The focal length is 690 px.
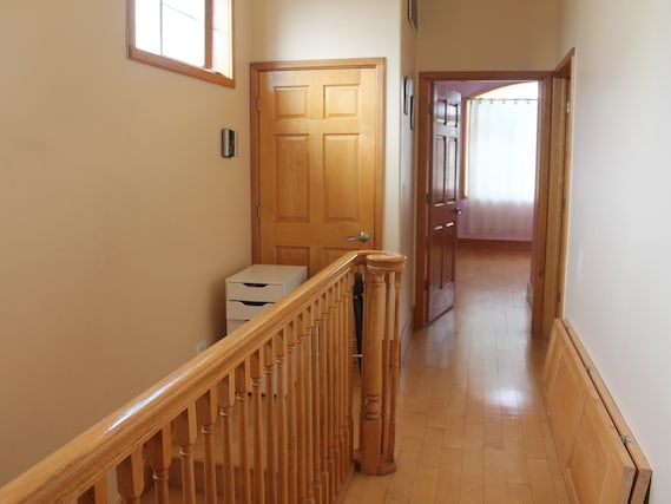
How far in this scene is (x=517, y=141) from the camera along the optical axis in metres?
10.4

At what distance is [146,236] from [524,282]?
19.3 ft

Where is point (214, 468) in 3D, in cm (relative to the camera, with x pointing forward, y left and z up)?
(148, 26, -46)

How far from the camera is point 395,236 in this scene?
4565mm

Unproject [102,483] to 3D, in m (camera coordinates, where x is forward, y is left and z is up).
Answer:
(1.08, 0.37, -0.36)

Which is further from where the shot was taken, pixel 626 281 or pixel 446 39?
pixel 446 39

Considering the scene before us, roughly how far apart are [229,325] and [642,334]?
7.72ft

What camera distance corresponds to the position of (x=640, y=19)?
8.18 feet

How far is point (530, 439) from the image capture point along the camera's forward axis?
11.9 ft

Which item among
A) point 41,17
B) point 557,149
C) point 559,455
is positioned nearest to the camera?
point 41,17

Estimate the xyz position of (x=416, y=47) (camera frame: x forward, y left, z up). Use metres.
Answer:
(5.58, -0.65, 1.64)

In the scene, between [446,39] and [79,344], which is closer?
[79,344]

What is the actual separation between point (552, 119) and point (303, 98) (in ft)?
6.70

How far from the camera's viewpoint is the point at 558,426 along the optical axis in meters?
3.52

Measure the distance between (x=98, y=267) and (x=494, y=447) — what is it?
213 cm

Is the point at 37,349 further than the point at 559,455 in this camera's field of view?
No

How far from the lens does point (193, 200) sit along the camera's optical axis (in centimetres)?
372

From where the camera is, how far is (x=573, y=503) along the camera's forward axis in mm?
2857

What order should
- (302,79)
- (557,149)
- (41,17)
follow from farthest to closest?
(557,149) > (302,79) > (41,17)

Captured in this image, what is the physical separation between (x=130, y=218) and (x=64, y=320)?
62cm

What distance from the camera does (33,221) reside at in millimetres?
2450

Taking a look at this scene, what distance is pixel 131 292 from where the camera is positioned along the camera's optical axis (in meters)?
3.13

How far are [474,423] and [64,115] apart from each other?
8.66 feet
